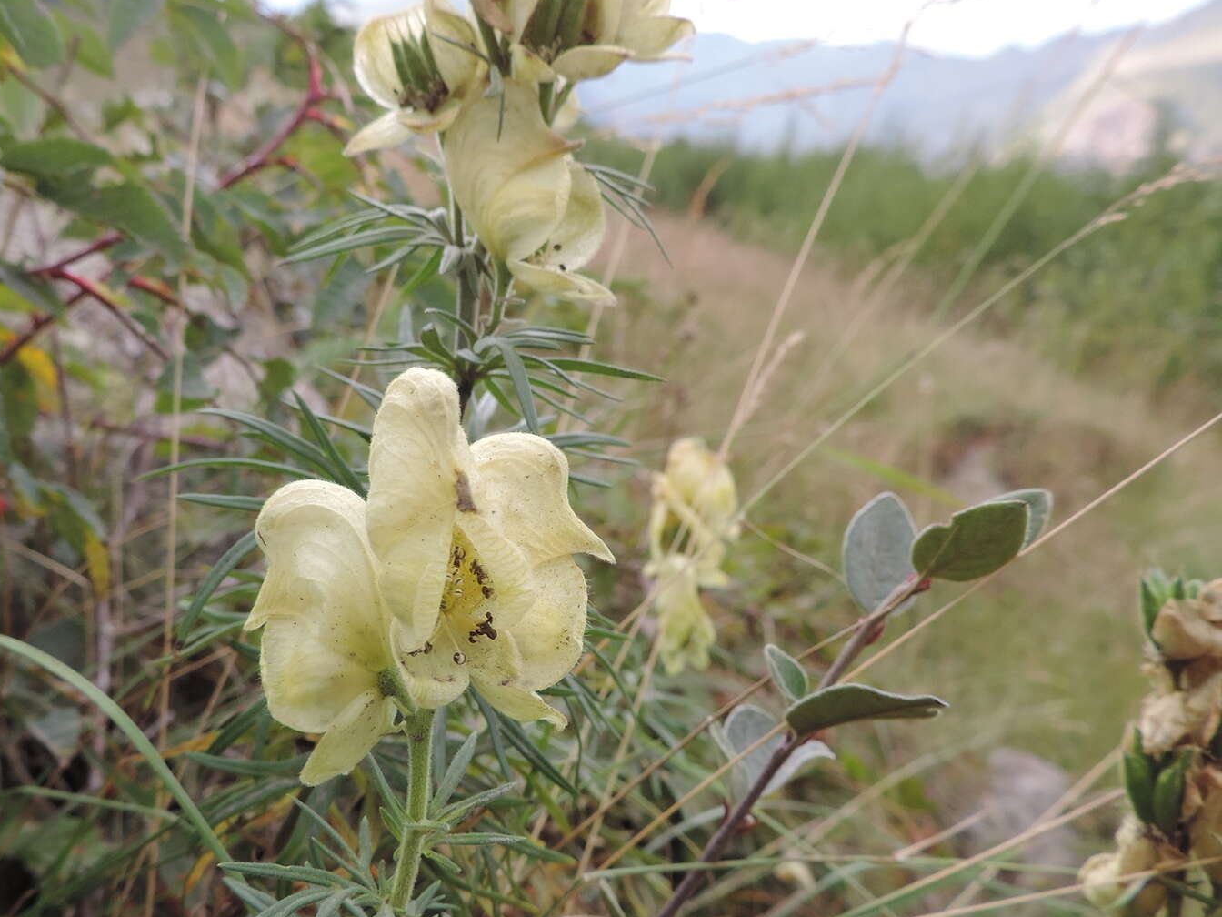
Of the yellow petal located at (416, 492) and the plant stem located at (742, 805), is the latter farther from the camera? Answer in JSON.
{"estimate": true}
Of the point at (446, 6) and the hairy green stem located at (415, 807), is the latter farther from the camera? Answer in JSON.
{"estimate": false}
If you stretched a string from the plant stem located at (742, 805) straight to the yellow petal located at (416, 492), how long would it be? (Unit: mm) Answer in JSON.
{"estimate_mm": 85}
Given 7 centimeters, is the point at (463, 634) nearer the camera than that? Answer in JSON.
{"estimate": false}
